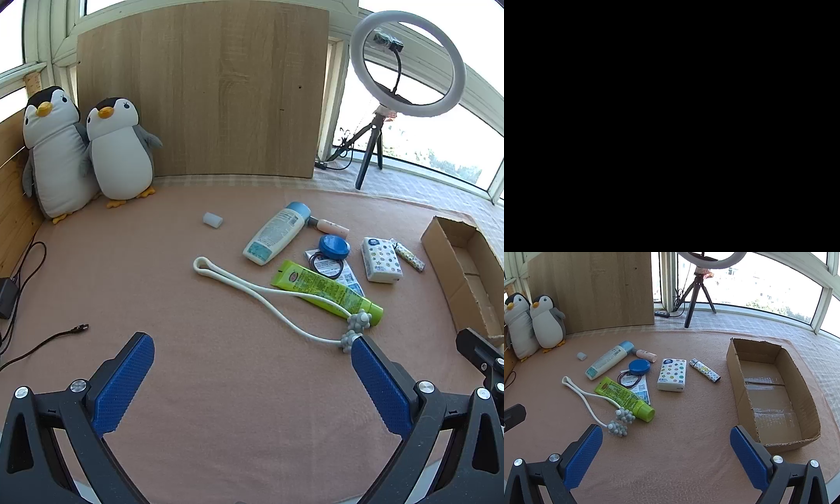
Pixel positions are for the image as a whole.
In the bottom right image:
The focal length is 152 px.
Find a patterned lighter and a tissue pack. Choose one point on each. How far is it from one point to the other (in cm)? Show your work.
Patterned lighter: pixel (705, 370), depth ≈ 34.1 cm
Tissue pack: pixel (673, 375), depth ≈ 31.0 cm
Offset across the image ≈ 7.6 cm
Depth offset = 34.1 − 31.0 = 3.1 cm
Straight-line distance = √(offset across the image² + depth offset²) = √(7.6² + 3.1²) = 8.2 cm
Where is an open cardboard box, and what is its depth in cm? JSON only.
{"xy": [739, 383], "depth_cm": 26.9}
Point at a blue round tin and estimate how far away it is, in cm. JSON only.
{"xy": [638, 366], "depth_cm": 34.1}
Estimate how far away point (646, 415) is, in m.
0.26
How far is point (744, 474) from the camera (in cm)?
19.7
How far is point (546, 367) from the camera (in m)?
0.39
